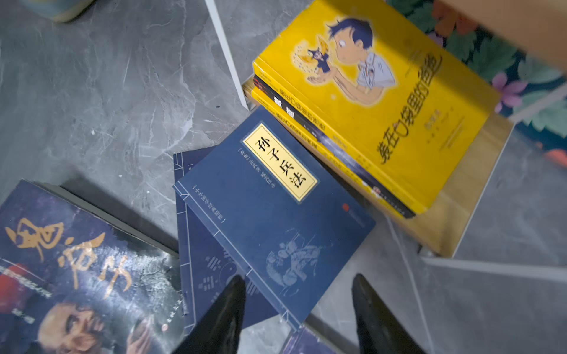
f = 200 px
If this image were mirrored left-to-right, would the navy book at pixel <290, 225> then be to the left or right of the top yellow book at pixel <388, 97>? right
Cropping away the half of the image with the top yellow book at pixel <388, 97>, which half would be kept, right or left? left
